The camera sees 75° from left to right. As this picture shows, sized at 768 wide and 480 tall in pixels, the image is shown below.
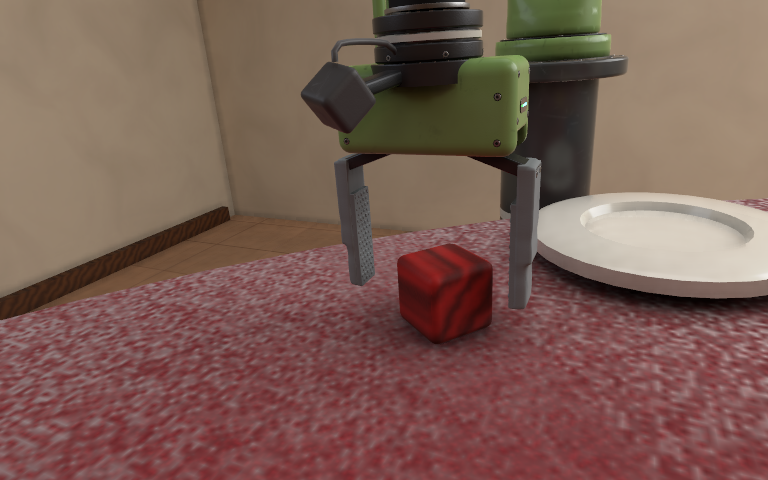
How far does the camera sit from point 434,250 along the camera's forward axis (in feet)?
1.148

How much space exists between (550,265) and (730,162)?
6.958 feet

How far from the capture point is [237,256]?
2.647m

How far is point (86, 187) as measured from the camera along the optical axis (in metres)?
2.420

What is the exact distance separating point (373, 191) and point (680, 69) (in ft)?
5.143

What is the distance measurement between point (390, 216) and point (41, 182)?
1.696 meters

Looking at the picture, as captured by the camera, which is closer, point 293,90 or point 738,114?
point 738,114

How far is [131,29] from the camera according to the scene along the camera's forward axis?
2556 mm

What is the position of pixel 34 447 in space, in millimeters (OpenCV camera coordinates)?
(-184, 109, 262)

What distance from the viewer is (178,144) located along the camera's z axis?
2895mm

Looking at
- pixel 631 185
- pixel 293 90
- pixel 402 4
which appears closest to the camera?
pixel 402 4

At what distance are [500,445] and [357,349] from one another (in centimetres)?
11.8

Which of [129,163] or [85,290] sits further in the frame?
[129,163]

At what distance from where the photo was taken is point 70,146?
2.332m

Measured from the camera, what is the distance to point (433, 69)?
265mm

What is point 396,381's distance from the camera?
0.967 ft

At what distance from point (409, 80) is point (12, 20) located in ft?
8.244

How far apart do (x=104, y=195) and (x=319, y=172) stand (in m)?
1.134

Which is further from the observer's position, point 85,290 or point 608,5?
point 85,290

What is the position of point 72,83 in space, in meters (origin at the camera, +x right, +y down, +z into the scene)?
(-1.444, -0.726, 2.312)

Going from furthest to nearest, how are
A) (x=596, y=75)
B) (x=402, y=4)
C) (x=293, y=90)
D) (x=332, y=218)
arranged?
(x=332, y=218), (x=293, y=90), (x=596, y=75), (x=402, y=4)

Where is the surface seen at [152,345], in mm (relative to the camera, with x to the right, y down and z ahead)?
(-163, 74, 351)

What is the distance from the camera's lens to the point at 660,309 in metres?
0.352
